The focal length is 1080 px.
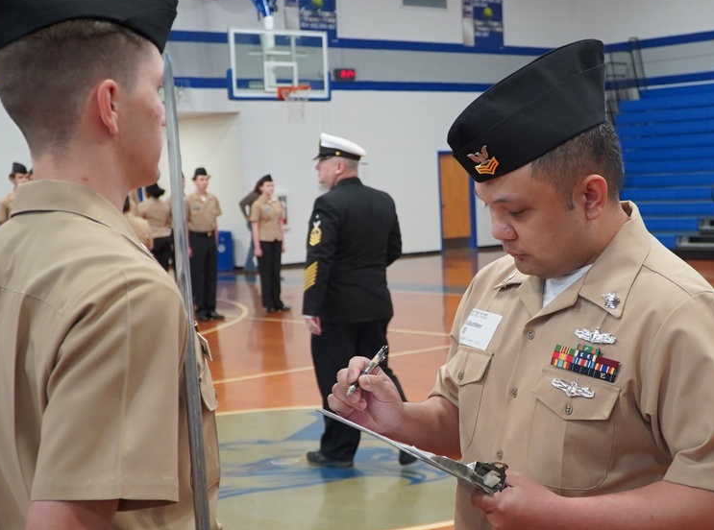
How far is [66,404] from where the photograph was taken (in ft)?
4.36

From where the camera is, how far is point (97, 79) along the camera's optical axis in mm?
1481

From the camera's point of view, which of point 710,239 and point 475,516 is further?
point 710,239

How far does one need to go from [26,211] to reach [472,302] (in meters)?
1.04

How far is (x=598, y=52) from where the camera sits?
6.56 feet

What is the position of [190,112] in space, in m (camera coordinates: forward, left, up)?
(19.92, 3.06, 2.81)

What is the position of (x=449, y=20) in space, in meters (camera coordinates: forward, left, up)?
(22.96, -1.96, 5.19)

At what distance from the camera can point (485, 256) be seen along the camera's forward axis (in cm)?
2126

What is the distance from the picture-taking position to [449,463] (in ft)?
5.53

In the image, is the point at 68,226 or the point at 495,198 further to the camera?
the point at 495,198

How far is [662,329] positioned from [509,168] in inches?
15.3

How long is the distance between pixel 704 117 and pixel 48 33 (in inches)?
860

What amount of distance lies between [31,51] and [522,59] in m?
23.5

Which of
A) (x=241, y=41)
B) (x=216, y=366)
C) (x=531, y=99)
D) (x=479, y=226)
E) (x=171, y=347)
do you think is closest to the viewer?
(x=171, y=347)

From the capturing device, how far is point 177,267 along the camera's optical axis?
135 cm

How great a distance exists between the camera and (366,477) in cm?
599

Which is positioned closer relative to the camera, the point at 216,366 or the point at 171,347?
the point at 171,347

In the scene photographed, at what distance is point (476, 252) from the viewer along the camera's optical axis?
22.8m

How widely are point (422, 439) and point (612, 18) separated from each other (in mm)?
23479

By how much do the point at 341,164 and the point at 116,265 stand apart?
16.4ft

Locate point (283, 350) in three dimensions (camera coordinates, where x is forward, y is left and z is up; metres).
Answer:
(10.48, 0.71, -0.84)

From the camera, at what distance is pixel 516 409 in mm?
1956

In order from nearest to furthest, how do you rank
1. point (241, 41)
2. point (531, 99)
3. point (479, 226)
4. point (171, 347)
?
point (171, 347) → point (531, 99) → point (241, 41) → point (479, 226)
